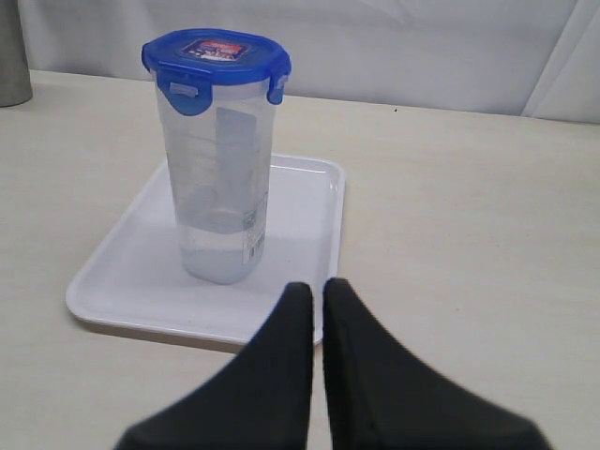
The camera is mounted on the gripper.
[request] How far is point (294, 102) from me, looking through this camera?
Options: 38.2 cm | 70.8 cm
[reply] 70.8 cm
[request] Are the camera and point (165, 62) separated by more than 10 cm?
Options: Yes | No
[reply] Yes
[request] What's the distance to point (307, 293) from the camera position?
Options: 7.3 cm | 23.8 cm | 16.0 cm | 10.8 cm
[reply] 10.8 cm
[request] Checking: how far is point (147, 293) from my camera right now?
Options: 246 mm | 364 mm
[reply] 364 mm
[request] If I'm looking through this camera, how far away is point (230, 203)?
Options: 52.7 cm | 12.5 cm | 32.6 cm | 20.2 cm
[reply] 32.6 cm
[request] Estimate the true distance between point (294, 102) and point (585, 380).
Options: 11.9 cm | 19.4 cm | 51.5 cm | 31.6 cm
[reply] 51.5 cm
